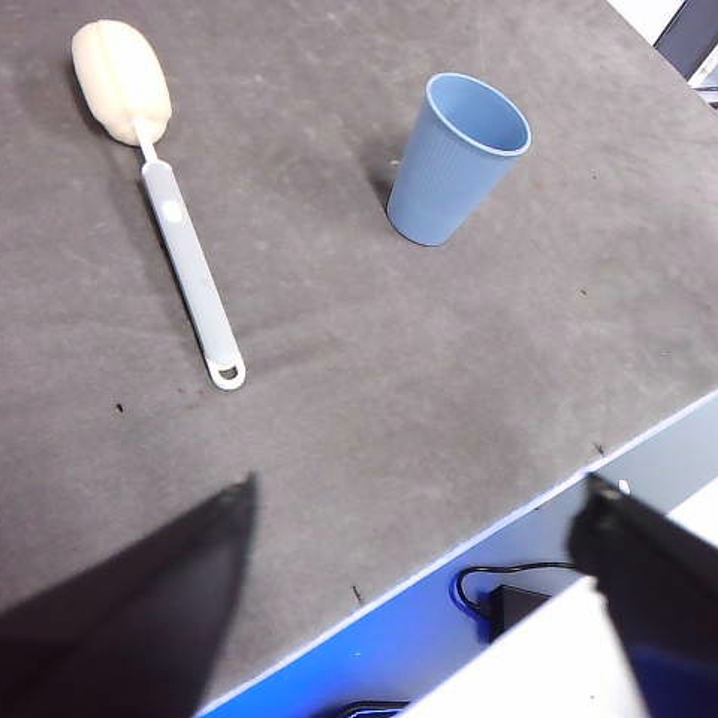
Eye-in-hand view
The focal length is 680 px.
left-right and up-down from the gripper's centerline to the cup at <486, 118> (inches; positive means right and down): (+2.0, -2.5)
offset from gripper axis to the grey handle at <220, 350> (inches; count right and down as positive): (-4.5, +2.4)
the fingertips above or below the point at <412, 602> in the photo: above
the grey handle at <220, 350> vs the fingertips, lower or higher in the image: higher
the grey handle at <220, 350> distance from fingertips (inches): 11.2
